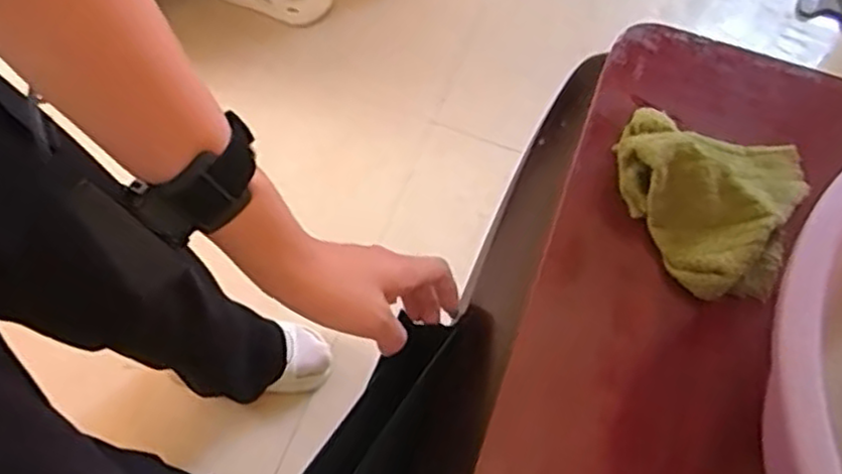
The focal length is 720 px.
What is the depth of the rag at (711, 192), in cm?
46.5
